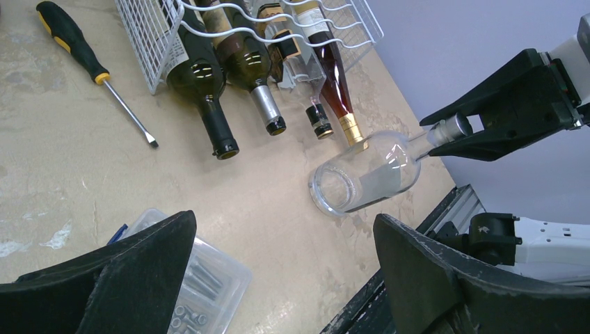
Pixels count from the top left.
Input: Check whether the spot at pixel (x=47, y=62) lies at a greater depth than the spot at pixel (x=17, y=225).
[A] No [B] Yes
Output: [B]
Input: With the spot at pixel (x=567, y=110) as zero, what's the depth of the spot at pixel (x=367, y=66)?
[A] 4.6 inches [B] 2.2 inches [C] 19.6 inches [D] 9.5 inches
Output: [C]
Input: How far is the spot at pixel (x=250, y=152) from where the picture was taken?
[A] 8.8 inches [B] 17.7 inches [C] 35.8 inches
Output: [B]
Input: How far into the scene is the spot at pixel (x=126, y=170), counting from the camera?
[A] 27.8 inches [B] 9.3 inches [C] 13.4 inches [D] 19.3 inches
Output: [C]
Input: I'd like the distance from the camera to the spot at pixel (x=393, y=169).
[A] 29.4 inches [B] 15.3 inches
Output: [B]
